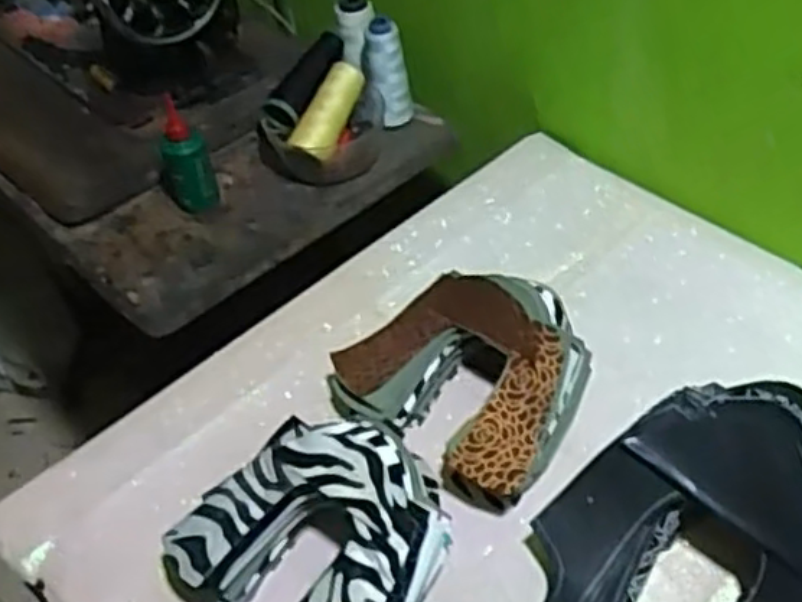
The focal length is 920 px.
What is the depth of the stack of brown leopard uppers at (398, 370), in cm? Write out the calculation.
Edge pixels: (332, 352), (526, 493)
Physical size ≈ 18.2 cm
Size in pixels = √((526 − 332)² + (493 − 352)²) = 240 px
Depth = focal length × physical size ÷ size in pixels = 920 × 18.2 ÷ 240 = 69.8 cm
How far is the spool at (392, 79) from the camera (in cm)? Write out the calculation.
Edge pixels: (375, 16), (397, 128)
Physical size ≈ 12.0 cm
Size in pixels = √((397 − 375)² + (128 − 16)²) = 114 px
Depth = focal length × physical size ÷ size in pixels = 920 × 12.0 ÷ 114 = 96.8 cm
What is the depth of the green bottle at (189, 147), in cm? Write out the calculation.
Edge pixels: (164, 95), (201, 214)
Physical size ≈ 11.9 cm
Size in pixels = √((201 − 164)² + (214 − 95)²) = 125 px
Depth = focal length × physical size ÷ size in pixels = 920 × 11.9 ÷ 125 = 87.6 cm
